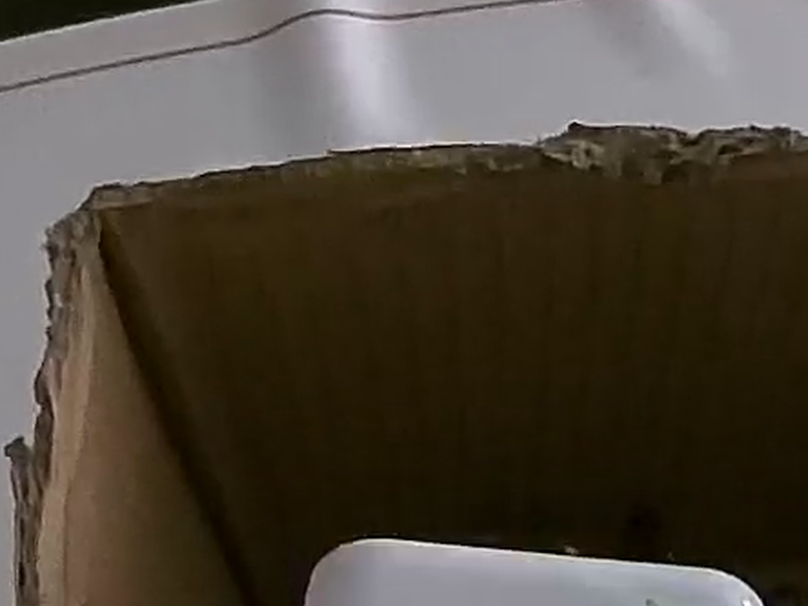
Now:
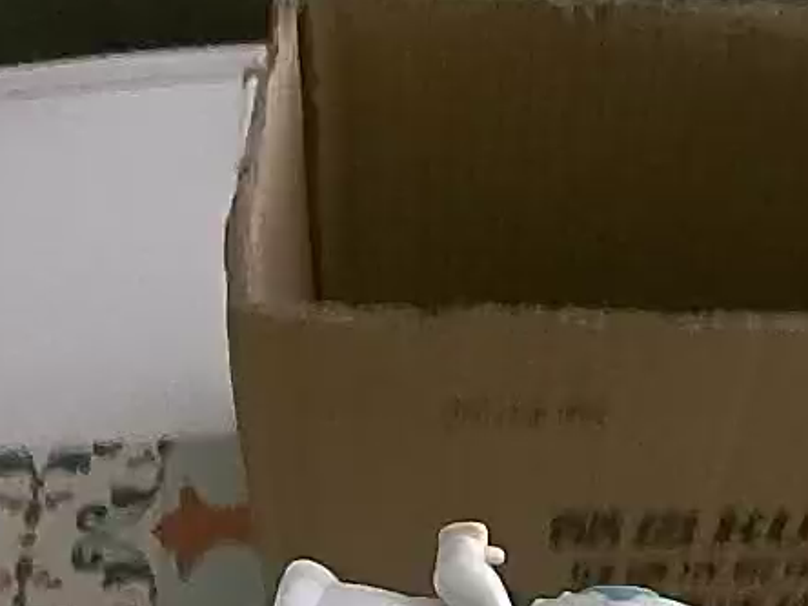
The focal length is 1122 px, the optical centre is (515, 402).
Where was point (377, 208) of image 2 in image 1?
[307, 475]
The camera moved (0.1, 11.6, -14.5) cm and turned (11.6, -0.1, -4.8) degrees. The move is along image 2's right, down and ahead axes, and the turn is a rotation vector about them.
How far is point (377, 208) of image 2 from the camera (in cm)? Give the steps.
Match in image 1: (307, 475)
Lens distortion: small
Without the rotation = (307, 475) rotated by (-11.6, 0.1, 4.8) degrees = (287, 691)
Shift in y = 691 − 208 = 483 px
Pixels from centre = 691 − 402 = 289 px
Depth = (focal length × move down − pixels from centre × move ahead) / shift = (1122 × 11.6 − 289 × (-14.5)) / 483 = (13015.2 − (-4190.5)) / 483 = 17205.7 / 483 = 35.6 cm
